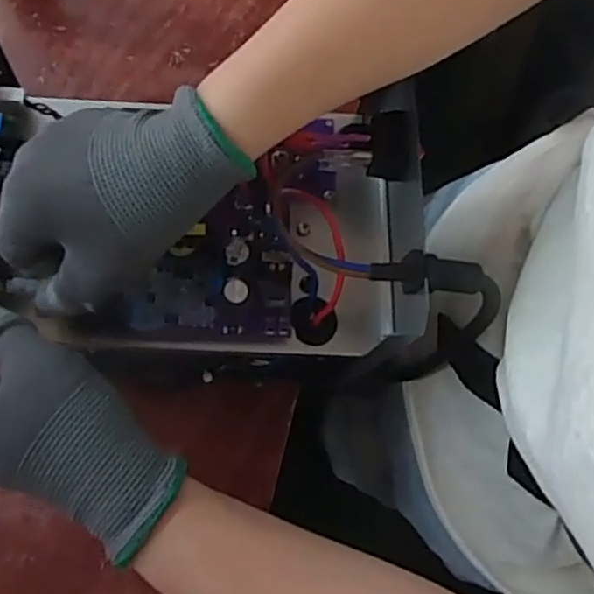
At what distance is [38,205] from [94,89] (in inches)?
11.31

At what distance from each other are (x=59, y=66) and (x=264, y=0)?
18.4 centimetres

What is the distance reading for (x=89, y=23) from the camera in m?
0.546

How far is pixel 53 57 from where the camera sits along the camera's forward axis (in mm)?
529

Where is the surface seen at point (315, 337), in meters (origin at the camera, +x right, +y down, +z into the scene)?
(0.008, 0.020, 0.367)

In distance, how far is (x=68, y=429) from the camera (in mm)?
270

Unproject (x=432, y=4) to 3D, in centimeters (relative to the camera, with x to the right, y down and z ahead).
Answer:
(5.7, -12.6, 28.4)

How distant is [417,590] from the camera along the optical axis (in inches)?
11.88

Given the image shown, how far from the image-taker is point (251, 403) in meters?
0.465

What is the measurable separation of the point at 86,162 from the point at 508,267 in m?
0.237

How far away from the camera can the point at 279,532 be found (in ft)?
0.982

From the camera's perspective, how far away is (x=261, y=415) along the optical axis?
1.526 ft

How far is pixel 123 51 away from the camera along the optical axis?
0.541 m

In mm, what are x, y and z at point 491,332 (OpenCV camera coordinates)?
(102, 17, 372)

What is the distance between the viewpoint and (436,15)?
28.8 centimetres
